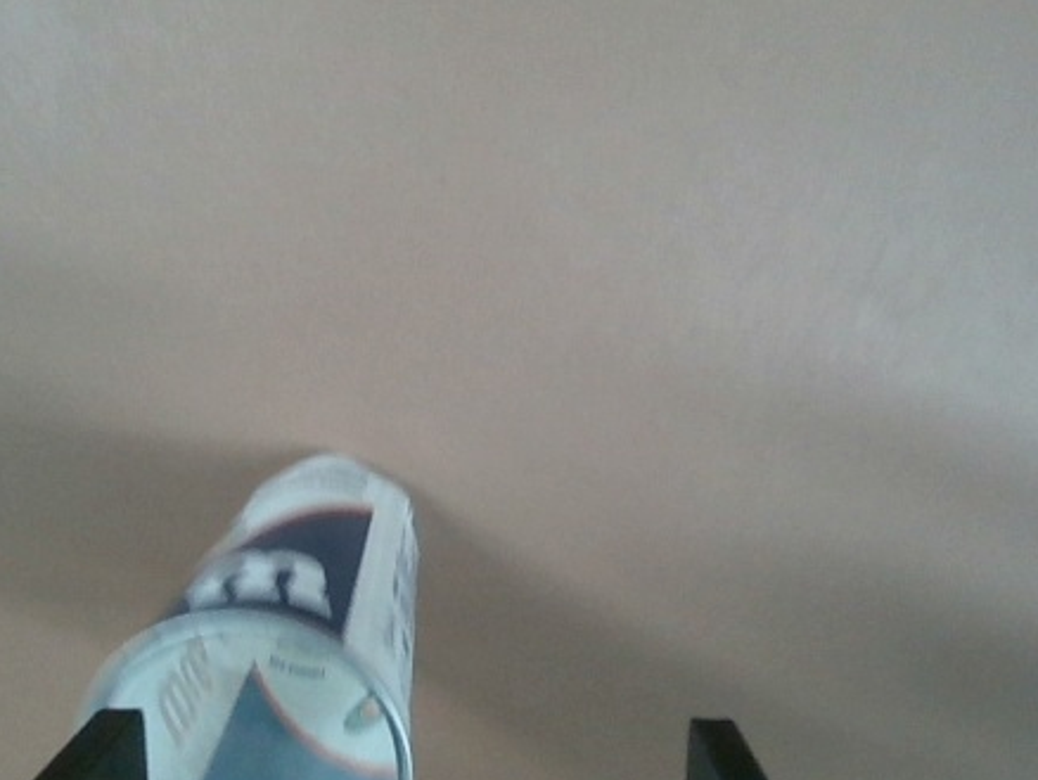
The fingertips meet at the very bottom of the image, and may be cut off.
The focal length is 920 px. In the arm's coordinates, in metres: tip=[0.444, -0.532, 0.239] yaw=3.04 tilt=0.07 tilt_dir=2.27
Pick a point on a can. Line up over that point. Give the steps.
Can: pixel (318, 648)
Spot straight below the gripper: (427, 489)
Gap right in the picture ≈ -0.026 m
Gap up in the picture ≈ -0.001 m
Picture right, in the arm's axes = (cos(yaw), sin(yaw)) = (cos(3.04), sin(3.04)) = (-0.995, 0.101)
Picture up, in the arm's axes = (-sin(yaw), cos(yaw)) = (-0.101, -0.995)
Move = gap right × picture right + gap up × picture up = -0.026 × (-0.995, 0.101) + (-0.001) × (-0.101, -0.995) = (0.026, -0.002) m
Goal = tip + move = (0.444, -0.532) + (0.026, -0.002) = (0.470, -0.534) m
Distance to move = √(0.026² + (-0.002)²) = 0.026 m
Lined up before moving (within 0.02 m)? 0.026 ≥ 0.02, so no
